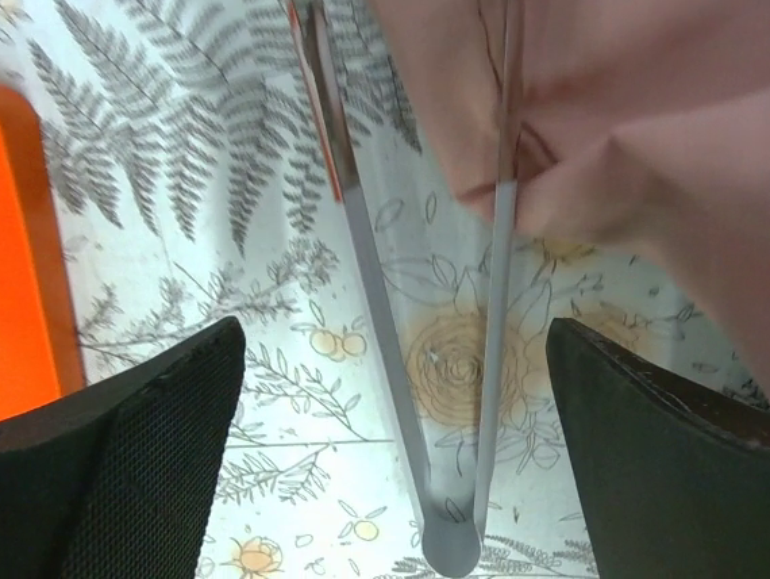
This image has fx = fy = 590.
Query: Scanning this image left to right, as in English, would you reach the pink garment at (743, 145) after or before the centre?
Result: after
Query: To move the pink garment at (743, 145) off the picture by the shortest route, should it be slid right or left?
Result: right
